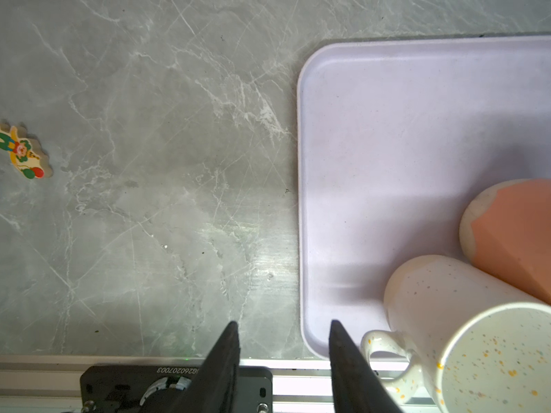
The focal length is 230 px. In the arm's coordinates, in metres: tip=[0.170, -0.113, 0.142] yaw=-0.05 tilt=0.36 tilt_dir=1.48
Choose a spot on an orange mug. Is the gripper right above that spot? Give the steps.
Orange mug: pixel (541, 230)
Going straight down, the gripper lands at: (283, 243)
Error right in the image ≈ 0.160 m
Error up in the image ≈ 0.029 m
Image right, in the arm's axes = (cos(yaw), sin(yaw)) = (cos(-0.05), sin(-0.05)) = (0.999, -0.050)
Image up, in the arm's axes = (-sin(yaw), cos(yaw)) = (0.050, 0.999)
Move = error right × image right + error up × image up = 0.160 × (0.999, -0.050) + 0.029 × (0.050, 0.999) = (0.161, 0.021) m
Target = tip + move = (0.170, -0.113) + (0.161, 0.021) = (0.331, -0.092) m
Distance to move = √(0.161² + 0.021²) = 0.162 m
Lined up (within 0.02 m)? 0.162 ≥ 0.02, so no
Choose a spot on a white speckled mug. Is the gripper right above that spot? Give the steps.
White speckled mug: pixel (497, 353)
Going straight down, the gripper lands at: (283, 243)
Error right in the image ≈ 0.167 m
Error up in the image ≈ -0.069 m
Image right, in the arm's axes = (cos(yaw), sin(yaw)) = (cos(-0.05), sin(-0.05)) = (0.999, -0.050)
Image up, in the arm's axes = (-sin(yaw), cos(yaw)) = (0.050, 0.999)
Move = error right × image right + error up × image up = 0.167 × (0.999, -0.050) + (-0.069) × (0.050, 0.999) = (0.163, -0.077) m
Target = tip + move = (0.170, -0.113) + (0.163, -0.077) = (0.333, -0.190) m
Distance to move = √(0.163² + (-0.077)²) = 0.180 m
Lined up (within 0.02 m)? 0.180 ≥ 0.02, so no
